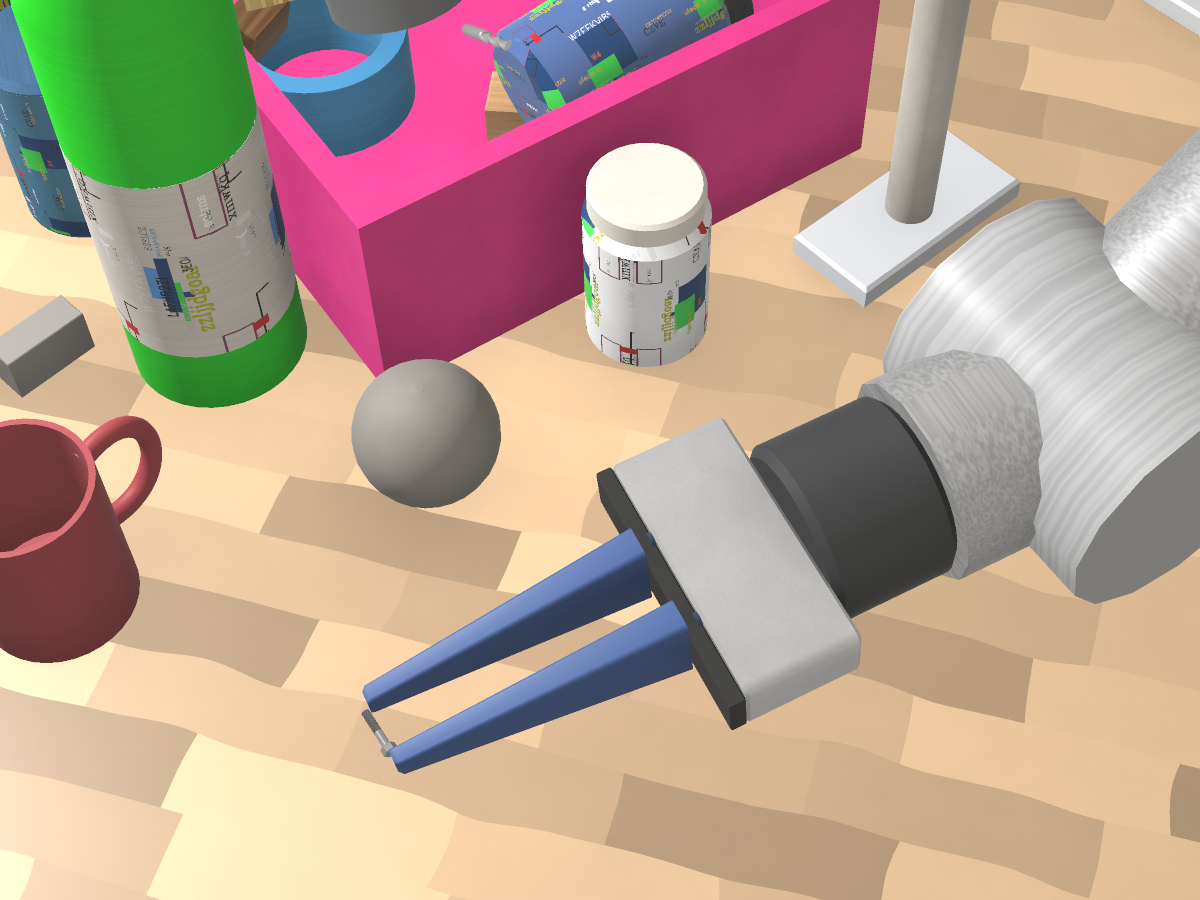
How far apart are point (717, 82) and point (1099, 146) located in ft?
0.800

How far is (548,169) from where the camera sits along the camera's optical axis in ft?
2.906

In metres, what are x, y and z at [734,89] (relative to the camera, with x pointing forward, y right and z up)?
(0.926, 0.067, 0.178)

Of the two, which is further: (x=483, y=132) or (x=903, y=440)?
(x=483, y=132)

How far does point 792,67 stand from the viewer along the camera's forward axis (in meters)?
0.942

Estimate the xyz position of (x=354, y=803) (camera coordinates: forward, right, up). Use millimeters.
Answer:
(803, -105, -152)

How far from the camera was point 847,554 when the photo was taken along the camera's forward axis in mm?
606

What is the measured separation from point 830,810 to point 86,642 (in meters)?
0.339

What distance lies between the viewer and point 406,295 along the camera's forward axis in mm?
889

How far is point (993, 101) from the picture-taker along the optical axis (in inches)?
41.28

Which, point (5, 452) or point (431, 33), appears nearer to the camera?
point (5, 452)

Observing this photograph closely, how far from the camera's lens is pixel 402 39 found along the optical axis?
1.013 m

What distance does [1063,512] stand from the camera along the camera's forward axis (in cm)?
61.1

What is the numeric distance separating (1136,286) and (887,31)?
1.637 ft

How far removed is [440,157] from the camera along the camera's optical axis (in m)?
1.027

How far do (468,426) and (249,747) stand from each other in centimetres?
17.2

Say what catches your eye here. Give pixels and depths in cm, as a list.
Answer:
- mug [83,559]: 80.5 cm
- ball [426,433]: 84.1 cm

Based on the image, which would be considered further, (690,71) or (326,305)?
(326,305)
